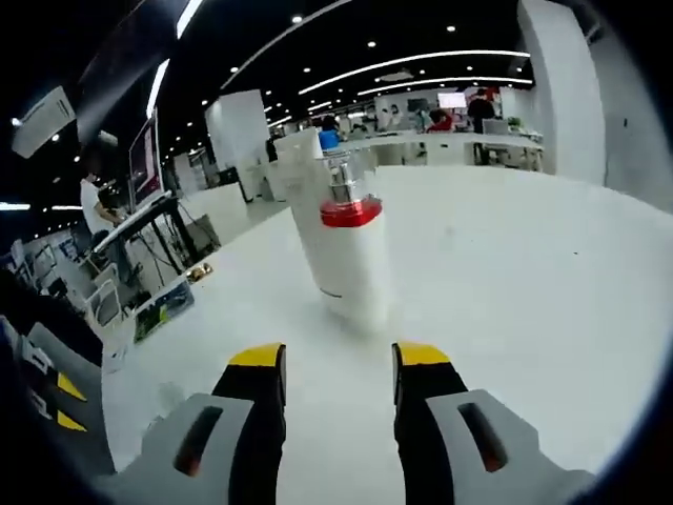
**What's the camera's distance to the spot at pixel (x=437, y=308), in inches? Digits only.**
8.2

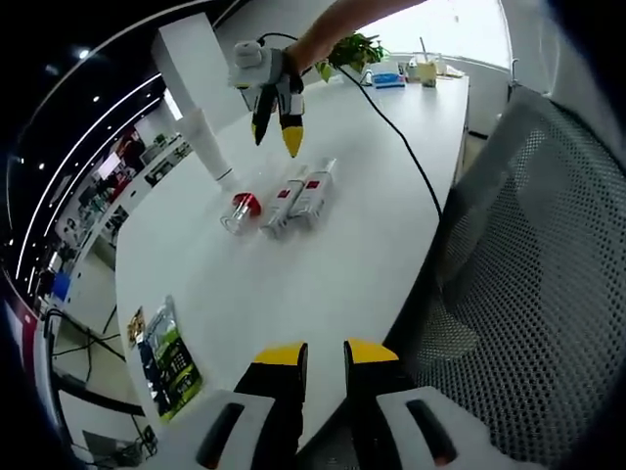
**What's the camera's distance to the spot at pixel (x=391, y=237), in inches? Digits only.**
8.2

